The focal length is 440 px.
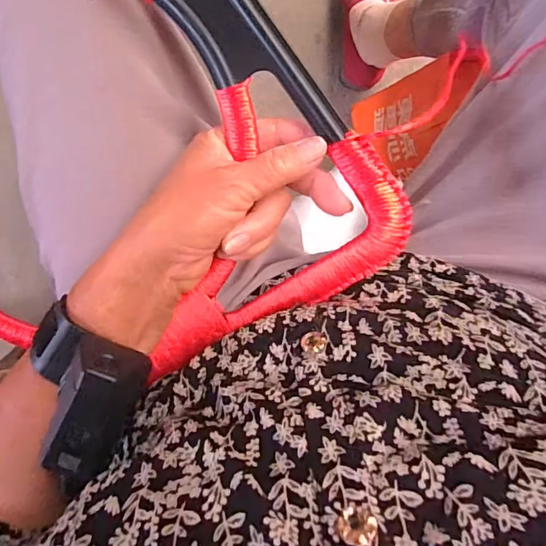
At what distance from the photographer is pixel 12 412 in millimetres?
255

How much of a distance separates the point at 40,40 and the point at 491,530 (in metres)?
0.31

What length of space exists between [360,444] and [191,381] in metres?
0.11

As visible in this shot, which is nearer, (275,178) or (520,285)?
(275,178)

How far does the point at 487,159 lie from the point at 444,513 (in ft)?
0.81

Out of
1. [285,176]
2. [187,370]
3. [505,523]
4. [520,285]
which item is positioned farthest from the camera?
[520,285]

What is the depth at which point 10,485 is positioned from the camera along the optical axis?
0.25 meters

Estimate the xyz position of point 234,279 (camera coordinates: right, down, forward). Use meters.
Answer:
(-0.029, 0.001, 0.310)

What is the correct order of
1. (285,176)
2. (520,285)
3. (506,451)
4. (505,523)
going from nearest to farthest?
(505,523) < (506,451) < (285,176) < (520,285)

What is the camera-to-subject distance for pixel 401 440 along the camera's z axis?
0.645ft

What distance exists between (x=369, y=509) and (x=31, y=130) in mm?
266

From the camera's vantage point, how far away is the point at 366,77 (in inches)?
26.05

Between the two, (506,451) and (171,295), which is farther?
(171,295)

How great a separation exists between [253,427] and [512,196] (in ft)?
0.79

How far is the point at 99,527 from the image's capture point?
18.7 centimetres

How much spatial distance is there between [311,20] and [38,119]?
62.5 centimetres

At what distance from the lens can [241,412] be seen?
22.2cm

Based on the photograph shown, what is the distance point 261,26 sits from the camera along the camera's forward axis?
22.6 cm

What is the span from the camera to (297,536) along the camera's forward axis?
17.1cm

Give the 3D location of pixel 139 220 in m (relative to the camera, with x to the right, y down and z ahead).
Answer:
(-0.079, -0.032, 0.247)

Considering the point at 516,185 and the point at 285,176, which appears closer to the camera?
the point at 285,176

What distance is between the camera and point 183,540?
6.91 inches

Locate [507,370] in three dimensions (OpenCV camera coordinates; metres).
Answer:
(0.108, 0.042, 0.239)
